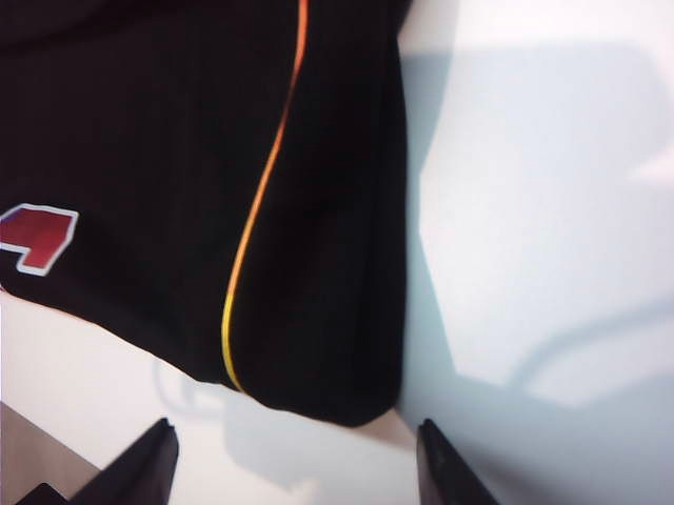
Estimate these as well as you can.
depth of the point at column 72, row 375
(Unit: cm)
24.8 cm.
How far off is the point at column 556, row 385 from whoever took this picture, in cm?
Around 11.2 cm.
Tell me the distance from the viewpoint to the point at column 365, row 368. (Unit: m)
It's roughly 0.133 m from the lens.
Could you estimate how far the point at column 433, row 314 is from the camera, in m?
It's 0.128 m away.
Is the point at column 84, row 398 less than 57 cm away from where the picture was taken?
Yes.
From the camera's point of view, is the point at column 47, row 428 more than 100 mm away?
Yes.
